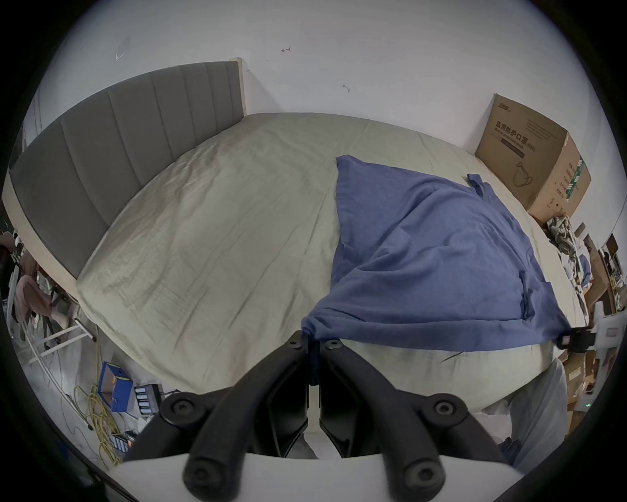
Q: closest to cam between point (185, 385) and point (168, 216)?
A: point (185, 385)
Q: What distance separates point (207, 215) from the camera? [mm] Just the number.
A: 290
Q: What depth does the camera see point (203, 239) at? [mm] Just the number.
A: 256
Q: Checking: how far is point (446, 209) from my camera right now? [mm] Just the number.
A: 324
